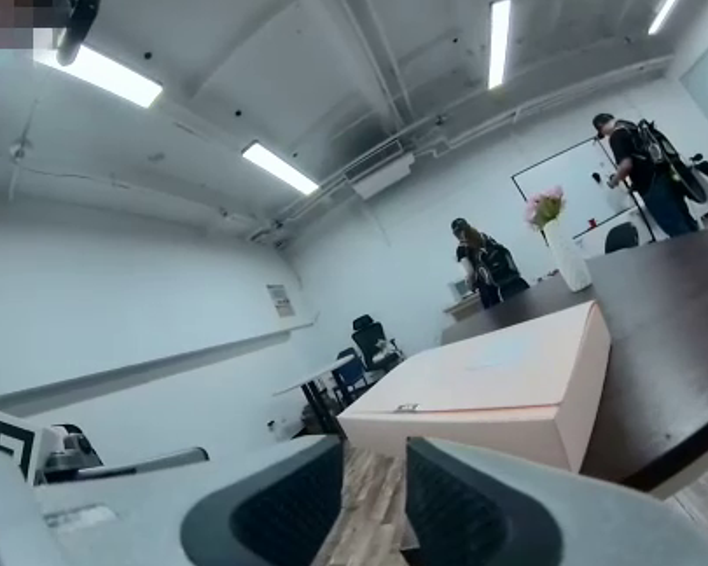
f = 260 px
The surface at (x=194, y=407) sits 7.5ft from the camera.
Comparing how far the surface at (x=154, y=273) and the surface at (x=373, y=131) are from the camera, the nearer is the surface at (x=154, y=273).
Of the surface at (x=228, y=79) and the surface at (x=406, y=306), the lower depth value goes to the surface at (x=228, y=79).
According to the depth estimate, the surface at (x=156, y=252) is 8.7ft from the camera.
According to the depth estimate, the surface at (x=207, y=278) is 10.4ft from the camera.
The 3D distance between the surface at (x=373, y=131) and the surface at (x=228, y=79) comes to 7.3ft.
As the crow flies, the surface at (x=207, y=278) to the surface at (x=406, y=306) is 9.6ft.
